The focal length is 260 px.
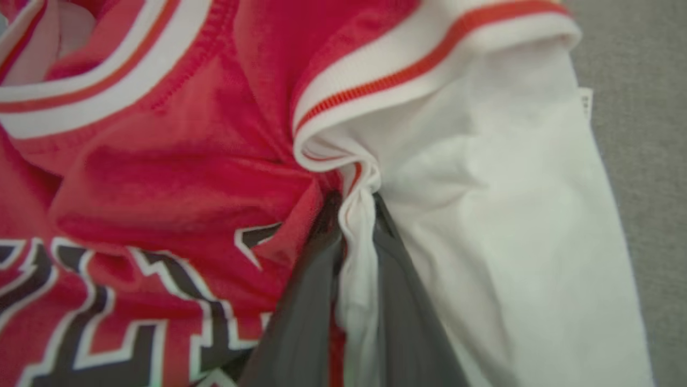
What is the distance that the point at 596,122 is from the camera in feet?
0.324

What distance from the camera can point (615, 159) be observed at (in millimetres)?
95

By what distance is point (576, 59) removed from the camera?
10.7cm

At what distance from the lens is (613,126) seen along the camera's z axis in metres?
0.098

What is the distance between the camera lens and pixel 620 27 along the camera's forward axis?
111 millimetres

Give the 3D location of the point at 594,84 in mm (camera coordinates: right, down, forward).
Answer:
(105, -42, 104)

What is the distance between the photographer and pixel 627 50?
10.7cm

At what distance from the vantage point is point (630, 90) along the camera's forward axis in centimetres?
10.2

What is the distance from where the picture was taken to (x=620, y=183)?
0.303ft

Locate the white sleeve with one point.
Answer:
[510, 214]
